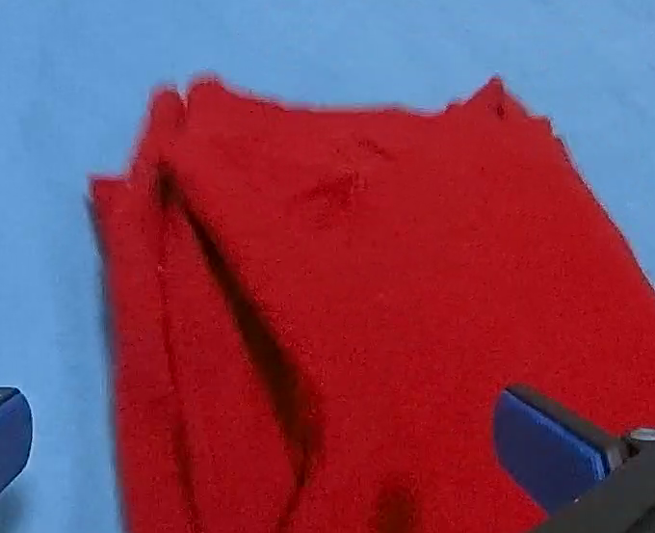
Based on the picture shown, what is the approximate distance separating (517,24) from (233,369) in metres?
0.410

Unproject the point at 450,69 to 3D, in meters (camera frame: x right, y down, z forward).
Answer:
(0.078, -0.121, 0.425)

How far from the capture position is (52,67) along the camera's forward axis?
303mm

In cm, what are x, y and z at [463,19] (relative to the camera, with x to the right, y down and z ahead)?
(10.1, -17.6, 48.5)

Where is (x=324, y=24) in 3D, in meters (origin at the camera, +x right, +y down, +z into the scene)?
(-0.001, -0.146, 0.411)

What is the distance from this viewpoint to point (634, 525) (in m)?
0.076

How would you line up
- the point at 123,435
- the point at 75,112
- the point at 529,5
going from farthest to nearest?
the point at 529,5
the point at 75,112
the point at 123,435

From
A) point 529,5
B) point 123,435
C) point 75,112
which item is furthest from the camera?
point 529,5

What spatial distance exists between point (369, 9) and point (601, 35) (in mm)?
243

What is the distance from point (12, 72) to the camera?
11.47 inches

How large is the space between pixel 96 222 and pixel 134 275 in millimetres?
45

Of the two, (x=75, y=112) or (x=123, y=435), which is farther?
(x=75, y=112)

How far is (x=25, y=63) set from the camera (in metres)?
0.298

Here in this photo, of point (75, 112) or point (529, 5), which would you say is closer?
point (75, 112)

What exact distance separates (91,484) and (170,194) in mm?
107

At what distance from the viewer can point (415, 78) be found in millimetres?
405

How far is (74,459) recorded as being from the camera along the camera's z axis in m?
0.195

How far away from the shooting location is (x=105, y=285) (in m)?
0.239

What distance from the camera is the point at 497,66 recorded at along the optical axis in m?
0.454

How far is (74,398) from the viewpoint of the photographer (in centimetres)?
20.8

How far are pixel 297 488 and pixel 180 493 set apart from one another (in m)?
0.034

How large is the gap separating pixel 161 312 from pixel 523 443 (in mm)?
125
